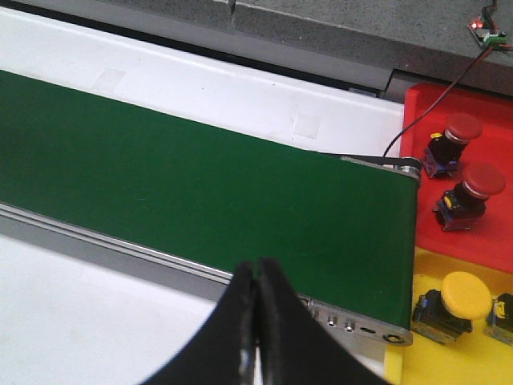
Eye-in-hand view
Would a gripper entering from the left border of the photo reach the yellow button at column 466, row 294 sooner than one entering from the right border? No.
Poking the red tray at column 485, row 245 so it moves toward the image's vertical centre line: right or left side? Right.
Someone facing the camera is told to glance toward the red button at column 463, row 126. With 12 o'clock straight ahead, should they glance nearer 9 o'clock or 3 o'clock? 9 o'clock.
